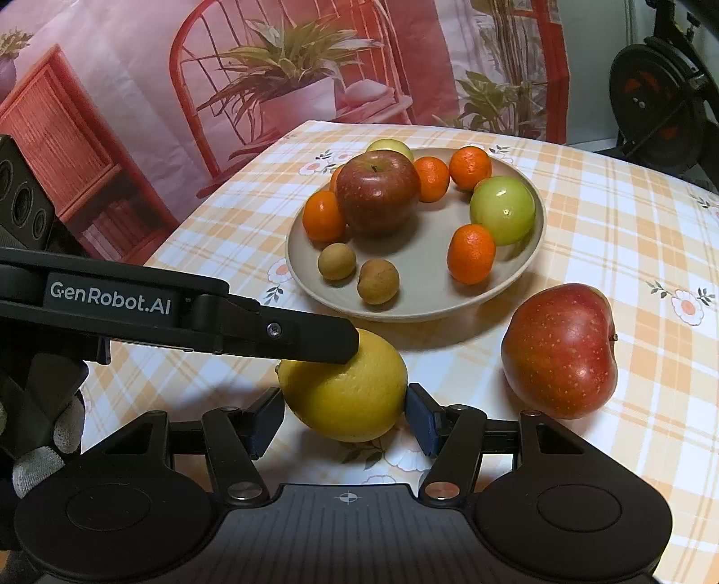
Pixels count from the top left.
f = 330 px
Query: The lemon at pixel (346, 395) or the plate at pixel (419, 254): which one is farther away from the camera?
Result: plate
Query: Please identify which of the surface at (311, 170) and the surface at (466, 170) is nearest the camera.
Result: surface at (466, 170)
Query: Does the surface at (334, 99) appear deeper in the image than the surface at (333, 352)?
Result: Yes.
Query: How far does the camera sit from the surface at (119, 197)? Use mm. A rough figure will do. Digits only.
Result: 508
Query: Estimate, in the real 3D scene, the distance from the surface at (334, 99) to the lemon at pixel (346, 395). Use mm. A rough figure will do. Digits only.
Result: 596
